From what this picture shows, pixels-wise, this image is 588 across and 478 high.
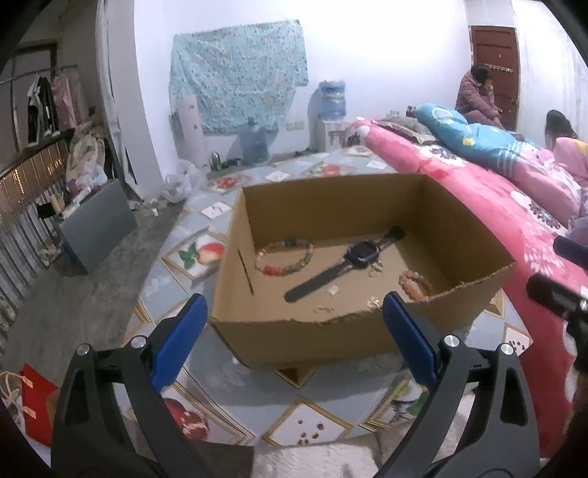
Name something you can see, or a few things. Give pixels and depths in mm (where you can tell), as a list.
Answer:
- open cardboard box (304, 335): 157 mm
- black watch (352, 257): 322 mm
- red bag (37, 408)
- grey panel (96, 224)
- pink bead bracelet (415, 283)
- multicolour bead bracelet (284, 257)

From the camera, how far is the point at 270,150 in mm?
2211

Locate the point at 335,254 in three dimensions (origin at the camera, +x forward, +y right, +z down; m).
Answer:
(0.346, 0.062, 0.033)

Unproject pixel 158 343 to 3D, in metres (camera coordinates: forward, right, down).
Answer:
(0.064, -0.050, 0.040)

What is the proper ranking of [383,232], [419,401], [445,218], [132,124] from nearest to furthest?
[419,401], [445,218], [383,232], [132,124]

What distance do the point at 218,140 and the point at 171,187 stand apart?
2.430ft

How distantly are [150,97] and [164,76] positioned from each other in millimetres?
406

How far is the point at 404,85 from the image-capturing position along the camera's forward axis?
1.891 metres

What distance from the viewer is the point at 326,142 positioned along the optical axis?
202.4cm

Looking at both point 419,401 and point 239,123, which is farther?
point 239,123

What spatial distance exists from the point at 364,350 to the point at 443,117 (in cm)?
93.6

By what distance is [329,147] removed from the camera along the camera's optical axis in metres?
2.059

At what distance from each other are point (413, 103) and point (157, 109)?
2647 millimetres

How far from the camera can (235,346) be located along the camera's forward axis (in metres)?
0.169

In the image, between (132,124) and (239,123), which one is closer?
(132,124)

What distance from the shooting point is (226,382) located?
0.200 meters

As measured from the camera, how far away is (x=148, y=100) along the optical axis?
1269 mm

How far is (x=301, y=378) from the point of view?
204 mm
